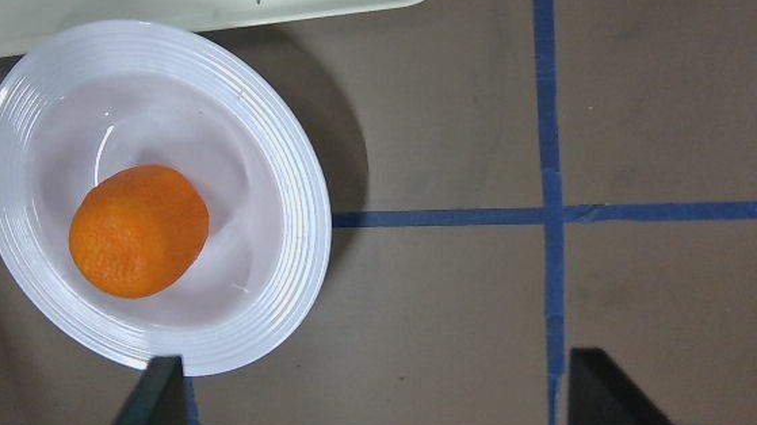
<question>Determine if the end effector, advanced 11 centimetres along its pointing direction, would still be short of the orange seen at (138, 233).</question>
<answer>yes</answer>
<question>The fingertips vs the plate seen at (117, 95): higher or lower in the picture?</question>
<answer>The fingertips are lower in the picture.</answer>
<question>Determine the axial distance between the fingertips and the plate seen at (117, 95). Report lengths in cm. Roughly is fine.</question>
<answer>Looks like 21 centimetres.</answer>
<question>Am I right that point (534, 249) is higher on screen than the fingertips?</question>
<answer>Yes.</answer>
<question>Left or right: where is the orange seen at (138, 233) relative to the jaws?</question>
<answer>Easy: left.</answer>
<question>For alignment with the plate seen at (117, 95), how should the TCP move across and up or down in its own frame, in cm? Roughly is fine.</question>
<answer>You'd move 13 centimetres to the left and 6 centimetres up.</answer>
